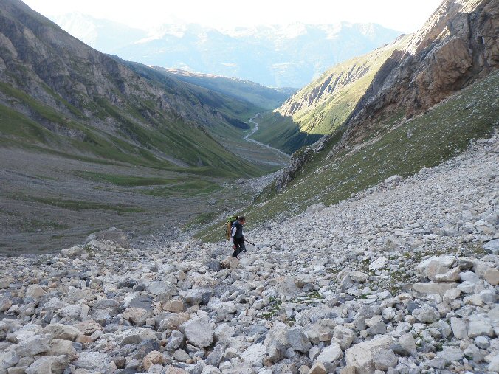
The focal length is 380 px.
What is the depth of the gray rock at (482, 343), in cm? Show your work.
Edge pixels: (473, 342), (489, 342)
Actual size ≈ 29.1 cm
Size in pixels = 489 − 473 = 16 px
Depth = focal length × actual size / size in pixels = 380 × 29.1 / 16 = 691.1 cm
